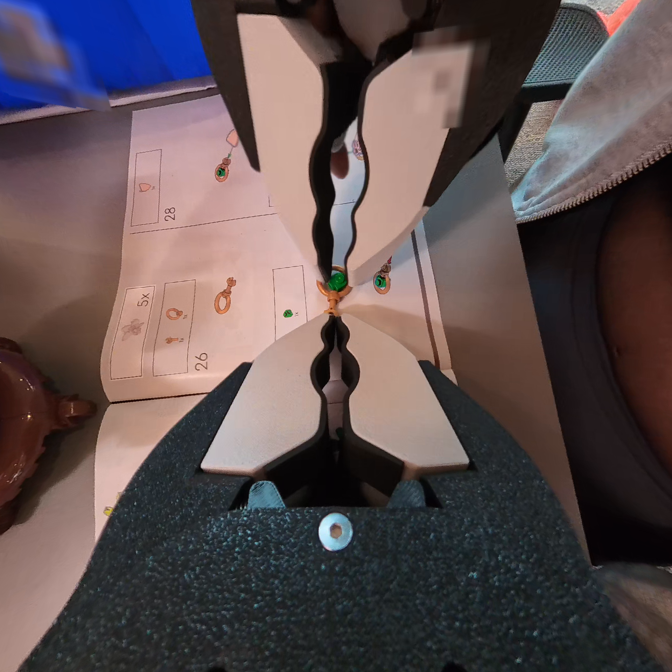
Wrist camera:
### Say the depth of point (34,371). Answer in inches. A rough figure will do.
That's 5 in.

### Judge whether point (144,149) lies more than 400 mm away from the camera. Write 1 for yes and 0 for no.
0

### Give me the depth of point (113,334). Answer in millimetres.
156 mm or so.

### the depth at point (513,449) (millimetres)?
Estimated at 67 mm.

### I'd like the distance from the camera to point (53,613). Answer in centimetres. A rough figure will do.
Estimated at 13 cm.

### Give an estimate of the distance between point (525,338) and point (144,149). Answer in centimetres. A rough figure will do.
I'd say 25 cm.

